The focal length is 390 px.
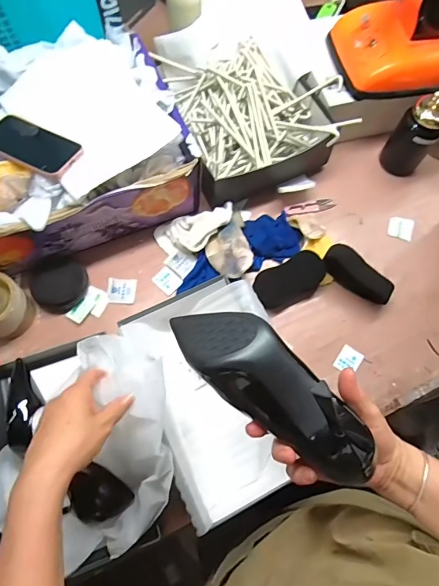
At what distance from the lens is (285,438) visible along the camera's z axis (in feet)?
1.155

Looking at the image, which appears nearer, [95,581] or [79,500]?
[79,500]

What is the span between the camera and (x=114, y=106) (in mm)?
621

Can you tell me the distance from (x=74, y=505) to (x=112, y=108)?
586 millimetres

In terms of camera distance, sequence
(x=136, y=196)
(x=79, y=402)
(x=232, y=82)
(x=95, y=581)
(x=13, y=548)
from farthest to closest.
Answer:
(x=95, y=581)
(x=232, y=82)
(x=136, y=196)
(x=79, y=402)
(x=13, y=548)

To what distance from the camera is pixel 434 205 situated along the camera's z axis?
0.768 meters

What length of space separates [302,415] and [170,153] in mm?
471

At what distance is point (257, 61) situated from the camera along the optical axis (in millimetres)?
767

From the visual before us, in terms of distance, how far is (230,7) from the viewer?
76.3 centimetres

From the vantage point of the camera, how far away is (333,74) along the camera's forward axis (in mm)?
715

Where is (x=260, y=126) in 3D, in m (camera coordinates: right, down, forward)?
(0.074, -0.305, 0.706)

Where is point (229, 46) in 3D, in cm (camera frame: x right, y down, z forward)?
(2.1, -49.6, 77.6)

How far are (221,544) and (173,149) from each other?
1006 millimetres

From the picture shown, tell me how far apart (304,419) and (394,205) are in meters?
0.581

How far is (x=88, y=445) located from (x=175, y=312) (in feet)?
0.902

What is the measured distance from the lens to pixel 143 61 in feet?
2.139

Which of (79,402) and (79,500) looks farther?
(79,500)

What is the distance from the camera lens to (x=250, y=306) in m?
0.568

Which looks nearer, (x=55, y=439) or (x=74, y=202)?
(x=55, y=439)

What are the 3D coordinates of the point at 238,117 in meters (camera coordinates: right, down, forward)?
(0.035, -0.321, 0.707)

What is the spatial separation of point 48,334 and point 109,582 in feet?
2.512

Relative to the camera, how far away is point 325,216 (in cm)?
76.4

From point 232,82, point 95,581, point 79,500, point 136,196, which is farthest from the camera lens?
point 95,581
